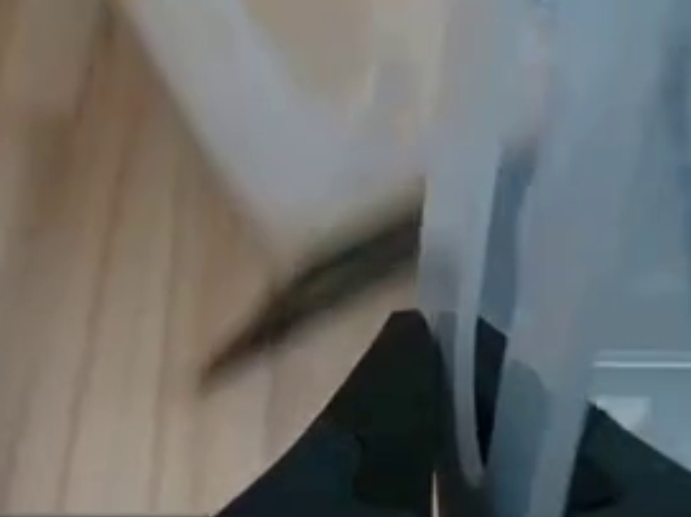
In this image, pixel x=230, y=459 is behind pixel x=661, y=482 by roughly 36.1 cm.
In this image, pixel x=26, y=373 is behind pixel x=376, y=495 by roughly 34.0 cm.
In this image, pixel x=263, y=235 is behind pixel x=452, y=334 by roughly 21.6 cm.
